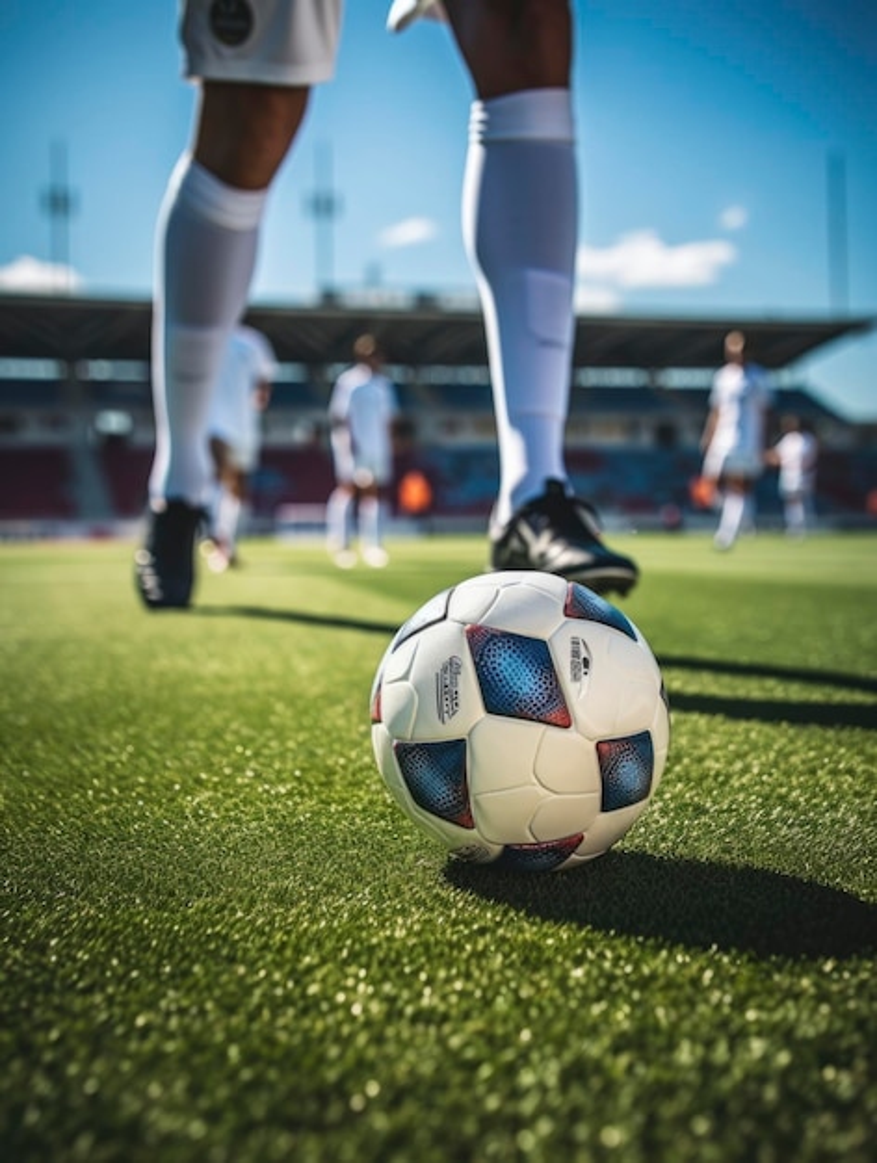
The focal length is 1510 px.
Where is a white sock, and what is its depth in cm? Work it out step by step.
Position in the image: (526, 275)
Edge pixels: (519, 93), (530, 498)
Span in pixels = sqrt((530 - 519)^2 + (498 - 93)^2) = 405 px
Real span ≈ 42.2 cm
Depth = focal length * real span / span in pixels = 1510 * 42.2 / 405 = 157.3 cm
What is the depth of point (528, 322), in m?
1.572
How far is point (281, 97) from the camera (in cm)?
162.2
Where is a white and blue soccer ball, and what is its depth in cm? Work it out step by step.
Position in the image: (521, 719)
Edge pixels: (413, 615), (628, 827)
Span in pixels = sqrt((628 - 413)^2 + (827 - 615)^2) = 302 px
Real span ≈ 21.8 cm
Depth = focal length * real span / span in pixels = 1510 * 21.8 / 302 = 109.0 cm
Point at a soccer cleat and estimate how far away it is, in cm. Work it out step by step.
Position in the image: (562, 543)
Edge pixels: (510, 521), (638, 574)
Span in pixels = sqrt((638 - 510)^2 + (574 - 521)^2) = 139 px
Real span ≈ 13.5 cm
Depth = focal length * real span / span in pixels = 1510 * 13.5 / 139 = 146.7 cm
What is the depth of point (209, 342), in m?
1.860
